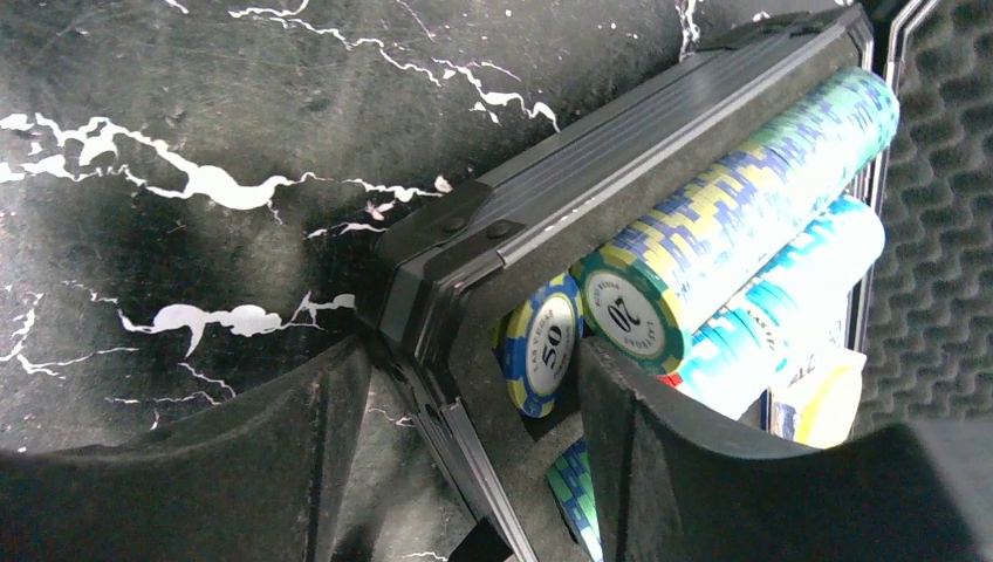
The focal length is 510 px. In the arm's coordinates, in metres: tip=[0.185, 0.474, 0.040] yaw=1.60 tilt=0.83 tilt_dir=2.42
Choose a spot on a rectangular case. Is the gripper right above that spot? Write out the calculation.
Rectangular case: at (470, 254)
Going straight down, the gripper lands at: (470, 346)
Gap right in the picture: about -0.017 m
Gap up in the picture: about 0.036 m
Picture right, in the arm's axes = (cos(yaw), sin(yaw)) = (cos(1.60), sin(1.60)) = (-0.029, 1.000)
Picture up, in the arm's axes = (-sin(yaw), cos(yaw)) = (-1.000, -0.029)
Move = gap right * picture right + gap up * picture up = -0.017 * (-0.029, 1.000) + 0.036 * (-1.000, -0.029) = (-0.036, -0.018) m
Goal = tip + move = (0.185, 0.474) + (-0.036, -0.018) = (0.149, 0.456) m
Length of the move = sqrt((-0.036)^2 + (-0.018)^2) = 0.040 m
Lined up (within 0.02 m)? 0.040 >= 0.02, so no
